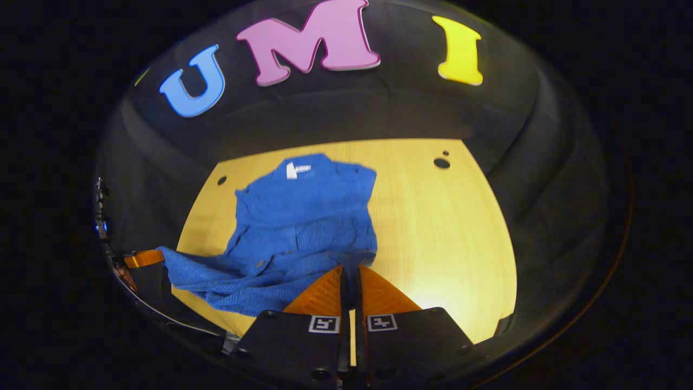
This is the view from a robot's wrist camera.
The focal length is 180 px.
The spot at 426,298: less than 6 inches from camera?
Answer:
no
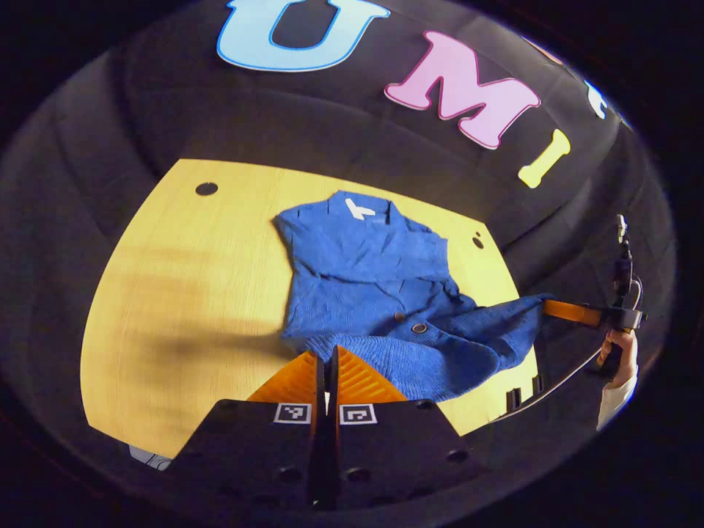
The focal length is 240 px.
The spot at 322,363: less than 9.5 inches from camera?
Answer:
yes
